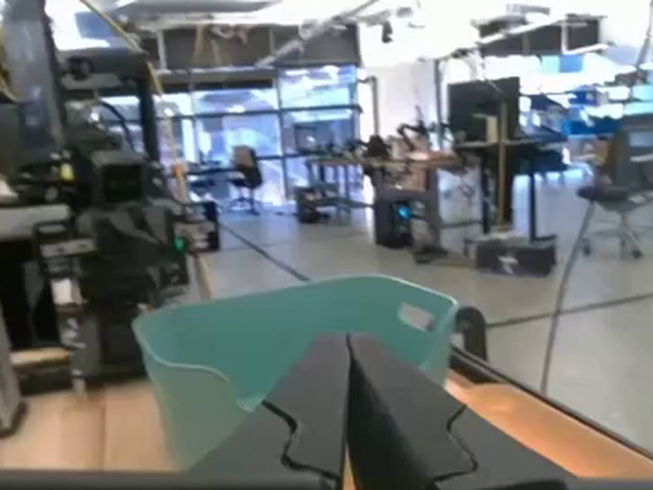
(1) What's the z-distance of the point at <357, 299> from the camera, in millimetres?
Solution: 649 mm
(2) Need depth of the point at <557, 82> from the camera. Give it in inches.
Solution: 224.6 in
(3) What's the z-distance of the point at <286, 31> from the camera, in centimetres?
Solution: 592.0 cm
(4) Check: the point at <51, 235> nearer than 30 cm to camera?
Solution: no
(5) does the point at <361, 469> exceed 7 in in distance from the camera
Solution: no
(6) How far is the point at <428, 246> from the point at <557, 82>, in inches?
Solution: 85.4 in
